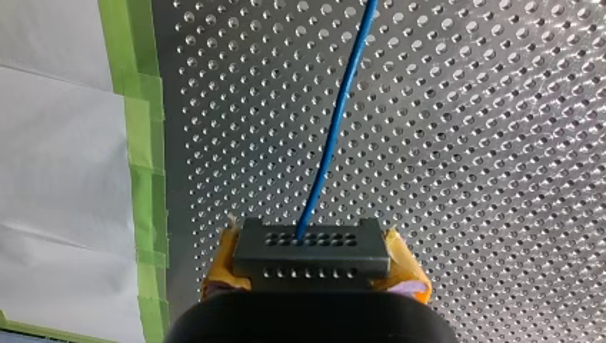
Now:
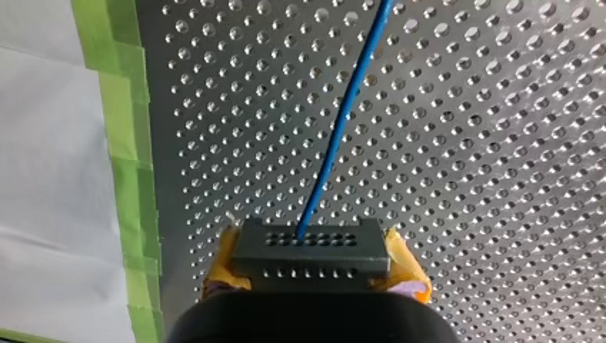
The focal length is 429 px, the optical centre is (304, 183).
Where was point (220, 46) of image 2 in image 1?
[222, 77]
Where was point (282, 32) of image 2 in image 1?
[269, 66]
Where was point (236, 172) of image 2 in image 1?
[233, 176]
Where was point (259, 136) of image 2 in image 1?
[252, 147]
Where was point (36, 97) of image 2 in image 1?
[70, 116]
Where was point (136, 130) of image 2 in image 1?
[152, 143]
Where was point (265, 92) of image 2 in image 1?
[256, 112]
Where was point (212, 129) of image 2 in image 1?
[214, 141]
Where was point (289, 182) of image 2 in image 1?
[277, 184]
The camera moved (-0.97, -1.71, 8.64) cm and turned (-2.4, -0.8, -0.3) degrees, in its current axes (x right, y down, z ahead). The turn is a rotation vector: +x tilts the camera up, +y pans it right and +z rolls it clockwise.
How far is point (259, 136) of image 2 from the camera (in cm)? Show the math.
In image 1: (252, 147)
Lens distortion: small
Without the rotation = (252, 147) rotated by (2.4, 0.8, 0.3) degrees = (258, 129)
Shift in y = 129 - 136 = -7 px, too small to triangulate
Estimated depth: about 35.9 cm
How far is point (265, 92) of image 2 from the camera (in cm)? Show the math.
In image 1: (256, 112)
Lens distortion: small
Without the rotation = (256, 112) rotated by (2.4, 0.8, 0.3) degrees = (262, 93)
Shift in x = 262 - 265 = -3 px, too small to triangulate
Estimated depth: about 33.4 cm
